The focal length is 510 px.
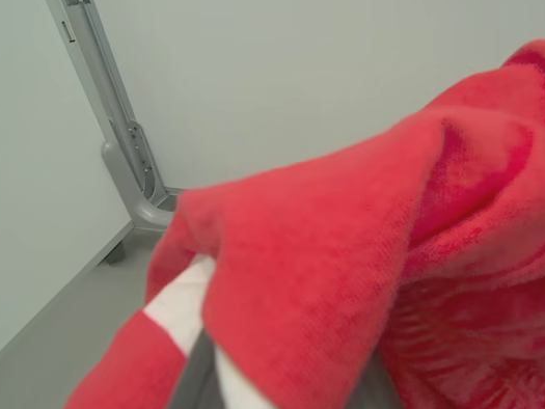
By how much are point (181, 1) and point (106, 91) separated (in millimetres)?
242

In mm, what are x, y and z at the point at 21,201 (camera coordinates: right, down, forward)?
(-395, -3, 793)

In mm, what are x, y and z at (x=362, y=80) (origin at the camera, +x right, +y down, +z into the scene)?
(137, -187, 773)

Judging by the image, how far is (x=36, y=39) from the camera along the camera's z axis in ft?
2.603

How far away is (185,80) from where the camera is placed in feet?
3.051

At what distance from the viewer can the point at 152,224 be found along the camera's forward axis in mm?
987

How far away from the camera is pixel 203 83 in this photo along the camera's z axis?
912mm

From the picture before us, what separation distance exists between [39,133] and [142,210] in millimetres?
253

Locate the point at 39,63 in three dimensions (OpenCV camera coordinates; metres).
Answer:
(-0.371, -0.224, 0.804)

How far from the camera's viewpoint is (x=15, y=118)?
2.530 feet

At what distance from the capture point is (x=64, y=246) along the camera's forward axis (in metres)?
0.880

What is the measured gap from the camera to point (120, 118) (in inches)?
40.09

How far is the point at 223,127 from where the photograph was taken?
37.35 inches

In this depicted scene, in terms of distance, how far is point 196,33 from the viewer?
2.818ft
